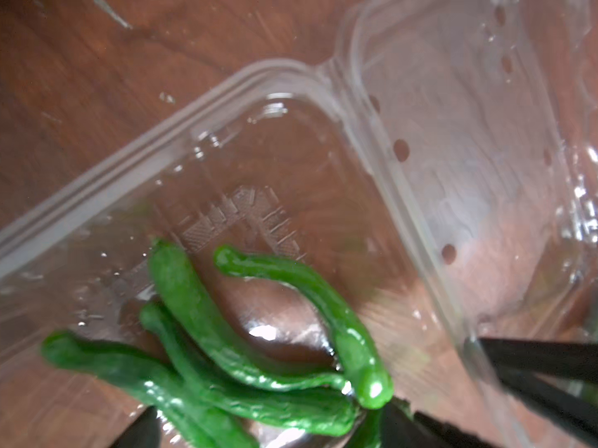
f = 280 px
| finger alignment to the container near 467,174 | Right: 9.4 centimeters and up: 6.0 centimeters. |
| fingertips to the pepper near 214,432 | 4.1 centimeters. |
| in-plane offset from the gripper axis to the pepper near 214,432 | Left: 2.6 centimeters and down: 3.0 centimeters. |
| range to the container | 13.4 centimeters. |
